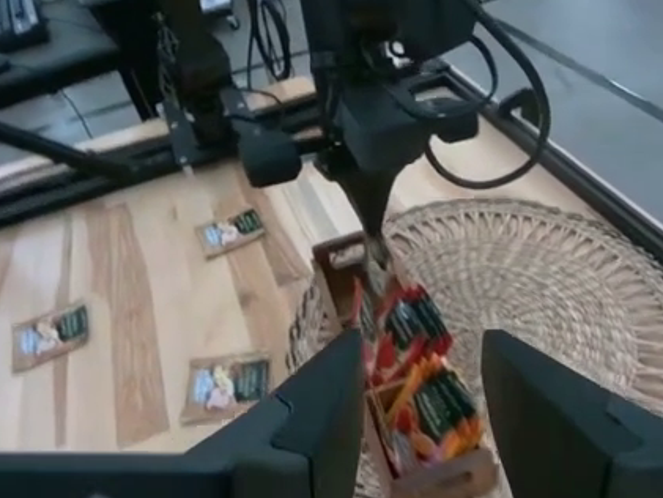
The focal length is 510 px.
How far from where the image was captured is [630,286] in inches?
18.24

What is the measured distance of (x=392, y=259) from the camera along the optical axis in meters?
0.454

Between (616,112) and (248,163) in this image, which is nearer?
(248,163)

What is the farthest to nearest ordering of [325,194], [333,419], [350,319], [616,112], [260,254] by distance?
[616,112]
[325,194]
[260,254]
[350,319]
[333,419]

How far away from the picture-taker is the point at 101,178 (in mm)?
738

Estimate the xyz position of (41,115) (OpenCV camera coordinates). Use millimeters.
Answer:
(-528, -243, 981)

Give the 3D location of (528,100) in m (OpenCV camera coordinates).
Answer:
(0.271, -0.204, 0.684)

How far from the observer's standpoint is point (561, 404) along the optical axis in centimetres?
6.9

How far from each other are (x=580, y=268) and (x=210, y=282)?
1.283ft

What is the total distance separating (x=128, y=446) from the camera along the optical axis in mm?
448

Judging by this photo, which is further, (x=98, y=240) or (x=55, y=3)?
(x=55, y=3)

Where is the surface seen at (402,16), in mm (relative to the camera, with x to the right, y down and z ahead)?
(40, -131, 287)

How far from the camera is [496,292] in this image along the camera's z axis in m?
0.488

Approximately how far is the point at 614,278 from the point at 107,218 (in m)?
0.615

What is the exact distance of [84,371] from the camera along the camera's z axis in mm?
518

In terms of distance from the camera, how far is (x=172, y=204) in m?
0.695

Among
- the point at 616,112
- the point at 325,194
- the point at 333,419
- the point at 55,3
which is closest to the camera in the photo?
the point at 333,419

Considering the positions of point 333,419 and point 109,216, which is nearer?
point 333,419

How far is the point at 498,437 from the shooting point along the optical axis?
92 mm

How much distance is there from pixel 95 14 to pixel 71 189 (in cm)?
42.6

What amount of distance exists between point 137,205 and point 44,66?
440mm

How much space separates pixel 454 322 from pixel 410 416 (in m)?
0.140

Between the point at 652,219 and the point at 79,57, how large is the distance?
3.182 ft
